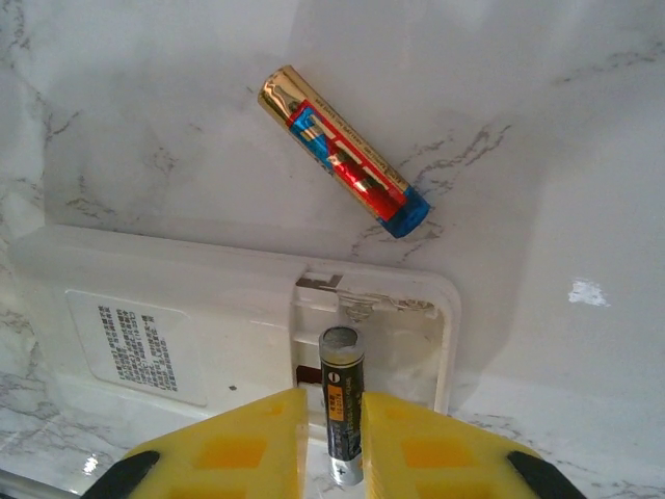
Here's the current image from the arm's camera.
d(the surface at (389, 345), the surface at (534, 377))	3.8 cm
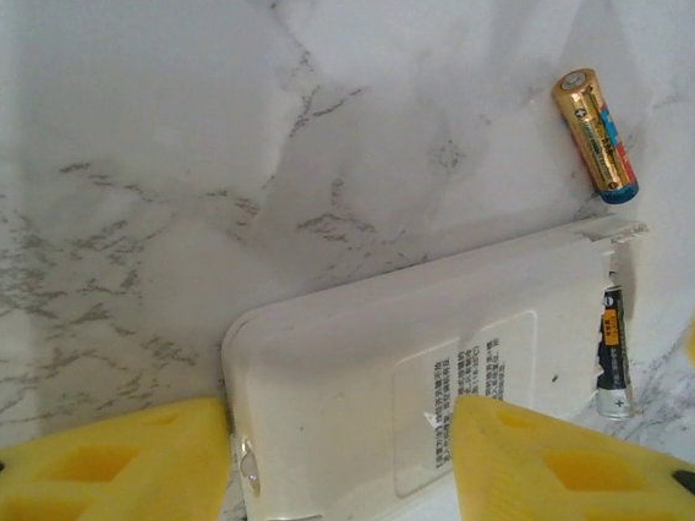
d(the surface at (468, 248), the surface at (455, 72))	4.1 cm
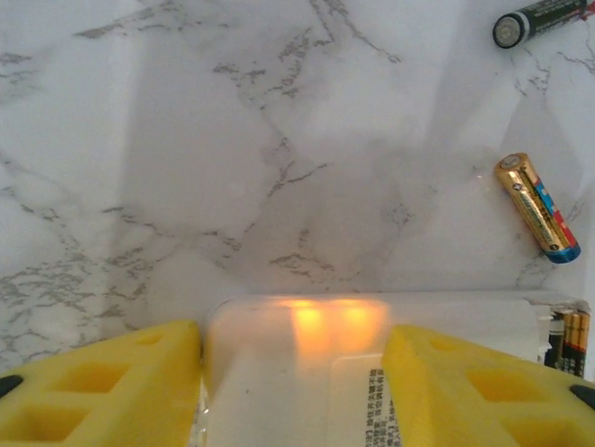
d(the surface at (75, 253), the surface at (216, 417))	4.7 cm
